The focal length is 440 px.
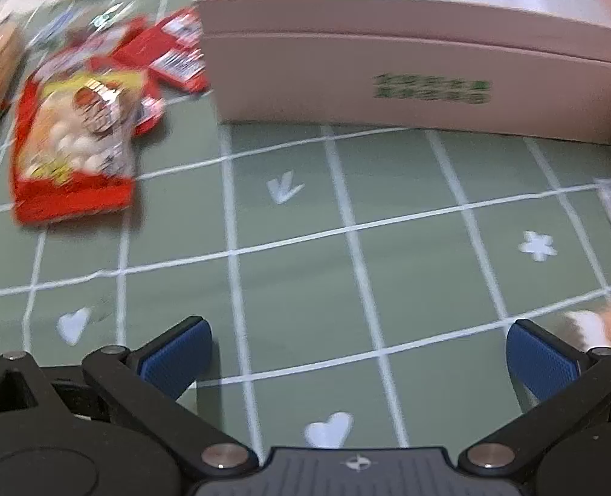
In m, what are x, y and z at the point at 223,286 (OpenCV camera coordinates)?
(-0.031, 0.015, 0.169)

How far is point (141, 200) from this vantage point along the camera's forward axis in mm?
194

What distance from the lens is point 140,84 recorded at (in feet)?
0.677

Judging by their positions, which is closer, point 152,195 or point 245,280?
point 245,280

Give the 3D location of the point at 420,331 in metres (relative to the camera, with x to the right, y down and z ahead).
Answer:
(0.040, 0.030, 0.153)

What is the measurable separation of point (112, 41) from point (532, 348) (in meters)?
0.270

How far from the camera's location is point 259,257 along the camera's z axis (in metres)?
0.174

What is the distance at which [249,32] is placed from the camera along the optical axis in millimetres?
165

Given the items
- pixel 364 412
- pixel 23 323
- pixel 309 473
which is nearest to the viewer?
pixel 309 473

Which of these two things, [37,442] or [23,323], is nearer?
[37,442]

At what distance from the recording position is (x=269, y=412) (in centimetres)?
14.4

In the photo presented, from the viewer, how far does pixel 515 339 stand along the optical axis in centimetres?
12.5

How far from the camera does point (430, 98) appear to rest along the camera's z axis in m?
0.183

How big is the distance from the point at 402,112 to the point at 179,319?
130mm

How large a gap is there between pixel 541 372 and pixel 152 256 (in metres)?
0.148

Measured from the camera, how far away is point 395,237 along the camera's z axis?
0.172m

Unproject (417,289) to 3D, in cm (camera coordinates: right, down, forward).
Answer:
(4.1, 1.6, 16.1)

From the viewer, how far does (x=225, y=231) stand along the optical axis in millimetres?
182

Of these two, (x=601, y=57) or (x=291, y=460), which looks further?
(x=601, y=57)

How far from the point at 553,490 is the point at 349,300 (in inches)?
4.66

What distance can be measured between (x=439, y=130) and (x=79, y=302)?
17.8 cm

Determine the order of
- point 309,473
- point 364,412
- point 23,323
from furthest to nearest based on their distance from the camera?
point 23,323
point 364,412
point 309,473

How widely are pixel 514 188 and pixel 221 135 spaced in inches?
5.39
